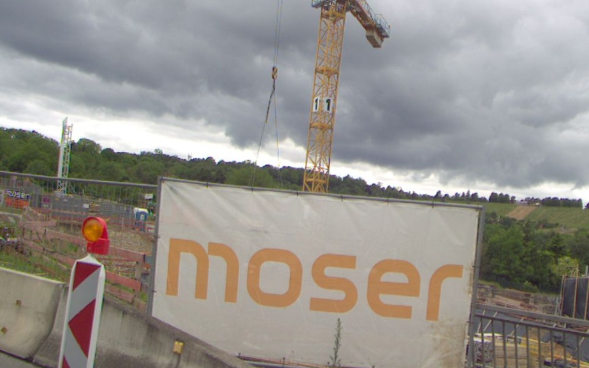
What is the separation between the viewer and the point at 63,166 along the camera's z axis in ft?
192

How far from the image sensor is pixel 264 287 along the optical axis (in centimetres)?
655

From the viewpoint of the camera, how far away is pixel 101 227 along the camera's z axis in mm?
52079

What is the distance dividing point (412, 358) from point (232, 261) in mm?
2143

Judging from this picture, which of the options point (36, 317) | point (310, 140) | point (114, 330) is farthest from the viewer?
point (310, 140)

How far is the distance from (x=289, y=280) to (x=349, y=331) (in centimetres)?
82

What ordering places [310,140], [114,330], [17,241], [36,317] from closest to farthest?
1. [114,330]
2. [36,317]
3. [17,241]
4. [310,140]

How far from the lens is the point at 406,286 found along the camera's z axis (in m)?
6.45

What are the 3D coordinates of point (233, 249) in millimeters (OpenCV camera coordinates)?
(-629, 659, 6620)

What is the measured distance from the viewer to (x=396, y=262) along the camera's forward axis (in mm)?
6457

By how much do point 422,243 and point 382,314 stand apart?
825 millimetres

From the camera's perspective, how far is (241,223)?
665 centimetres

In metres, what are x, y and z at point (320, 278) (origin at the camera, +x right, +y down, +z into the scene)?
(0.28, 0.95, 6.52)

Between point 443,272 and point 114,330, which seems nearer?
point 114,330

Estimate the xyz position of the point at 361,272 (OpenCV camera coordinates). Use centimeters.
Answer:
(70, 88, 648)

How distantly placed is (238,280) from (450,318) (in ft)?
7.43

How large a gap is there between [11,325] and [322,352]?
352 cm

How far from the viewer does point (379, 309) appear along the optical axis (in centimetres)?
646

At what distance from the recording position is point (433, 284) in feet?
21.1

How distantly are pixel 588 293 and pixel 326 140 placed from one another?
90.5 feet

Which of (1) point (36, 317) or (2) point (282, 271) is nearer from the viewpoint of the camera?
(2) point (282, 271)

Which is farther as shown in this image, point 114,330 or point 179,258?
point 179,258

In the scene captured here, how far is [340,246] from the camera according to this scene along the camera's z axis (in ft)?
21.4
